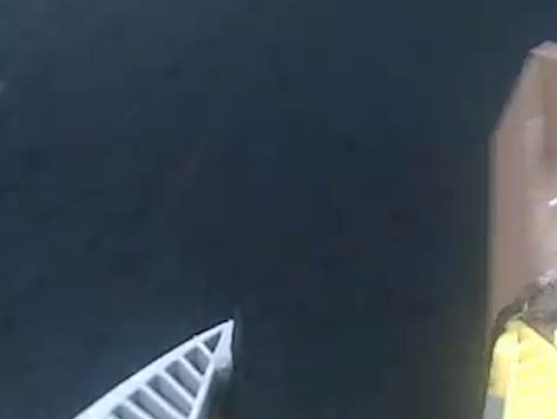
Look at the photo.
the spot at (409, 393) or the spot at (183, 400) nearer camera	spot at (183, 400)
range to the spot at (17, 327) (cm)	24.0
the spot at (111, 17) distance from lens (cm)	34.0
